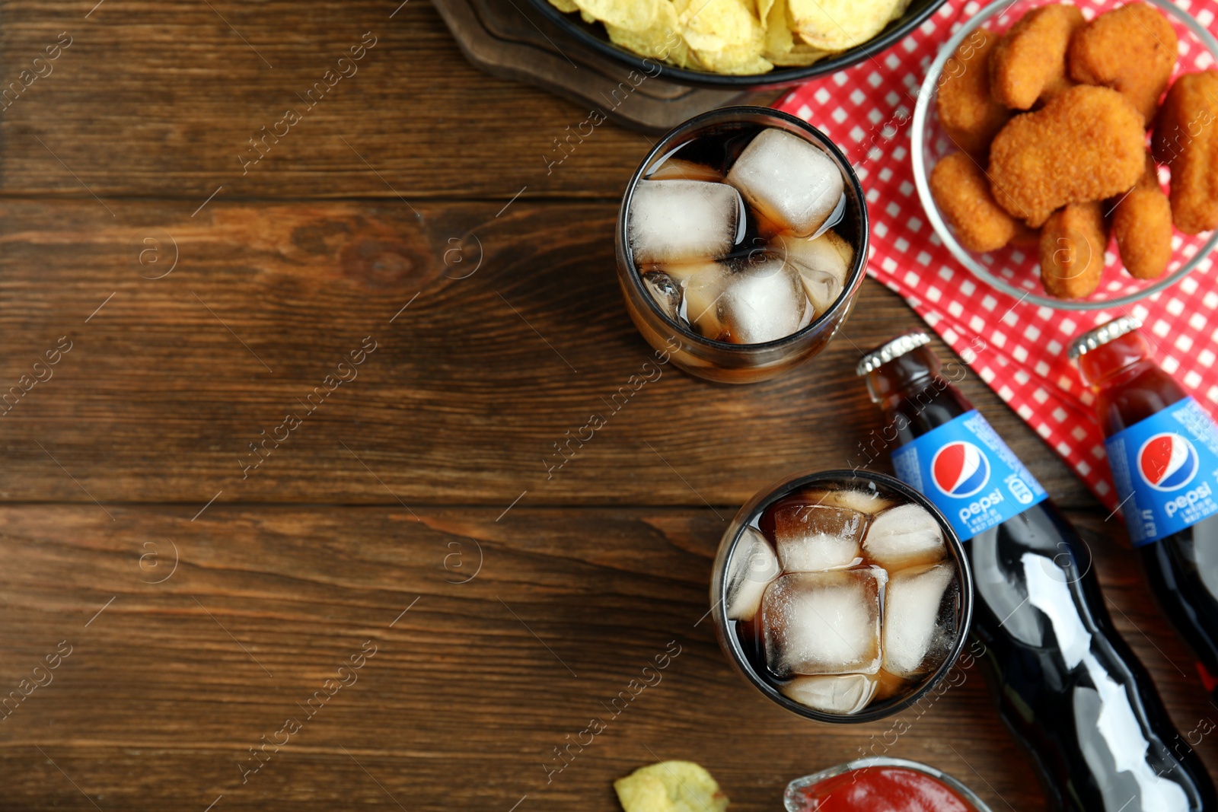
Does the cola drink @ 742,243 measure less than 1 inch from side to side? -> nope
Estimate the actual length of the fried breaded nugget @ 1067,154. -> approx. 2.3 inches
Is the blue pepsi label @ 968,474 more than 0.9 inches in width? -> yep
